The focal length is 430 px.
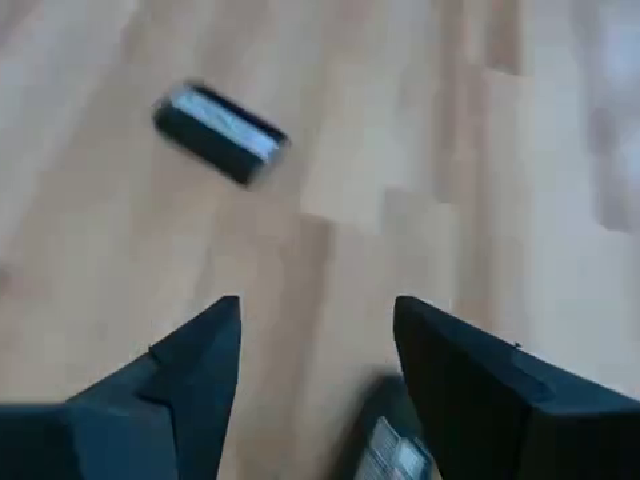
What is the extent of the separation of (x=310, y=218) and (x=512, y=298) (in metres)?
0.116

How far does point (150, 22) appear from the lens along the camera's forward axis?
270 mm

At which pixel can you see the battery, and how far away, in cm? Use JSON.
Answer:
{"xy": [219, 131], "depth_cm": 22.8}

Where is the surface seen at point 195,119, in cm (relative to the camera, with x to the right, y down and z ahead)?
(-6.8, -6.5, 22.9)

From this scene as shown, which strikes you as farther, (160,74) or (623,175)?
(623,175)

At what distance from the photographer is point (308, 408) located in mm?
188

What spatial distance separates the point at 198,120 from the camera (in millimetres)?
229

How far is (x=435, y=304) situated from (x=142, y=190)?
0.162 meters

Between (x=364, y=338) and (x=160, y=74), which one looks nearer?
(x=364, y=338)

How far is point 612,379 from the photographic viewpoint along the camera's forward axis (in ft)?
0.756

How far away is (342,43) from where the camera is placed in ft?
0.987

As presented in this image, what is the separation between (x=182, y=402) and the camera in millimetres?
60

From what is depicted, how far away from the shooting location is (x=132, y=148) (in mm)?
226

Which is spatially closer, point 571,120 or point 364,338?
point 364,338

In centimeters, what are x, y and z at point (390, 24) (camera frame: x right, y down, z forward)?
(5.0, -15.8, 32.1)

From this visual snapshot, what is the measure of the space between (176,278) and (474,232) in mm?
165

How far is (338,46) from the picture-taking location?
0.299 metres

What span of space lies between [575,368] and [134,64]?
0.973ft
